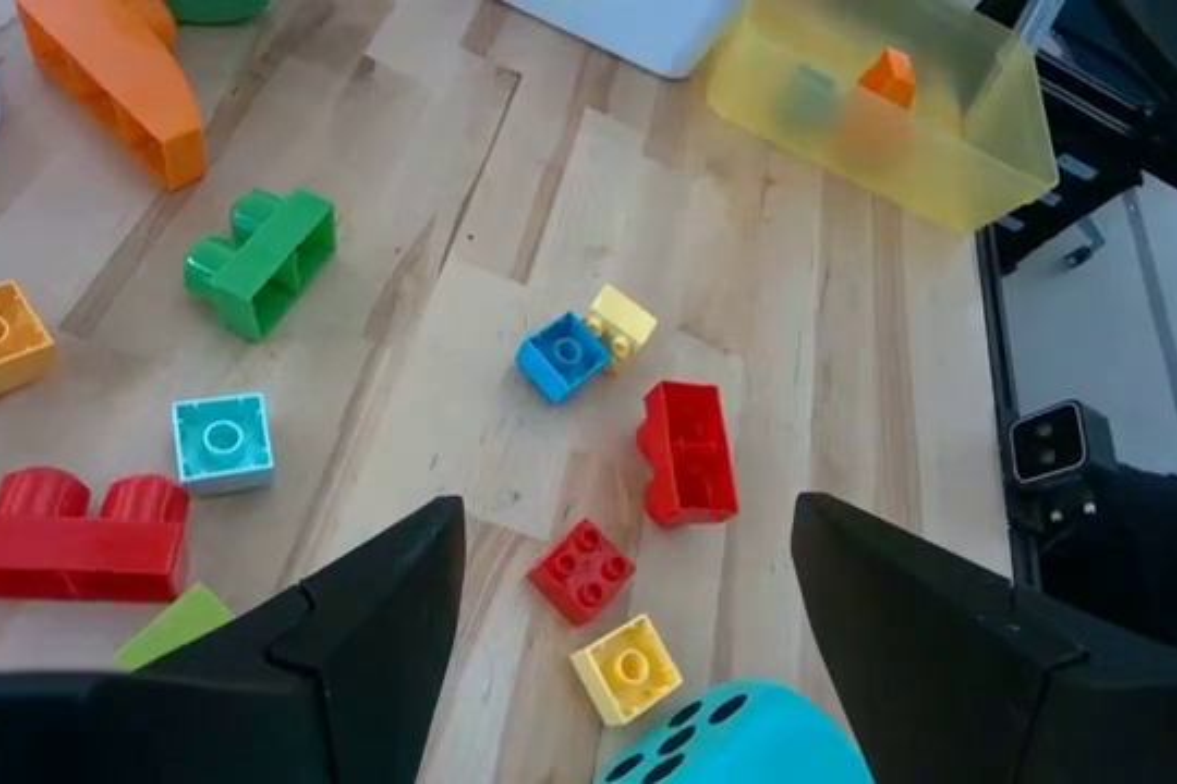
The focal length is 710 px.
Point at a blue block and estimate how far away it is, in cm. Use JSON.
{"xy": [225, 458], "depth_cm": 26.2}
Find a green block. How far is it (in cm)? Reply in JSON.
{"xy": [249, 273], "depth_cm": 28.7}
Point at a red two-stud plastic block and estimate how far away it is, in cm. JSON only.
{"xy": [31, 552], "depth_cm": 22.0}
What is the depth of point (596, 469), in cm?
34.1
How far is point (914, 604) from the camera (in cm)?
7.5
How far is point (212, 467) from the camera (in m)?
0.26
